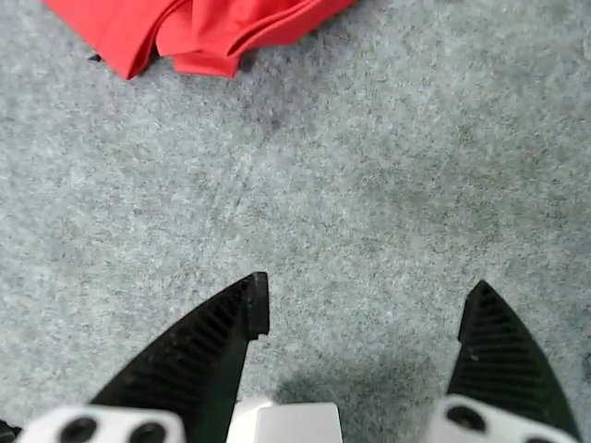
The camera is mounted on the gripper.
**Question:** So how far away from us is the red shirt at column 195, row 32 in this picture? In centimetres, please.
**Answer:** 15.0 centimetres

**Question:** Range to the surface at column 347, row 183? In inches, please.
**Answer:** 8.0 inches

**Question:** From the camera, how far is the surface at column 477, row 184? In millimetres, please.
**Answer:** 203 millimetres

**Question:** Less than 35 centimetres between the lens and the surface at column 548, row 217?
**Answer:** yes

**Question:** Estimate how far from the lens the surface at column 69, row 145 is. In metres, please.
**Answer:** 0.200 metres

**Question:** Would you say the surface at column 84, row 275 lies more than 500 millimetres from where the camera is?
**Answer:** no

